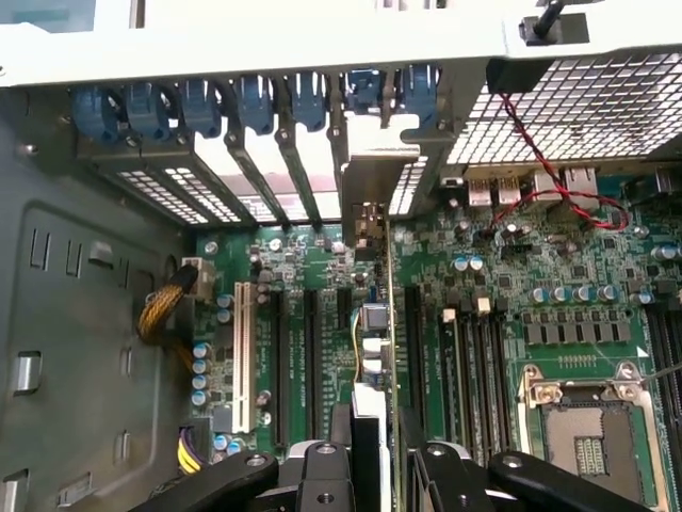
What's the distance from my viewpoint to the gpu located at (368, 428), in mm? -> 115mm
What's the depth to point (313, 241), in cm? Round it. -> 27cm
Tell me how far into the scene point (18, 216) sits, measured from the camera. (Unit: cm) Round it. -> 14cm
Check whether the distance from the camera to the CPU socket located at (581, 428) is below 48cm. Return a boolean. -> true
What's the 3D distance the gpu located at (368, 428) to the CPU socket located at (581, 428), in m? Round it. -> 0.19m
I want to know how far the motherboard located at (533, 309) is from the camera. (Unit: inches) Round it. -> 10in
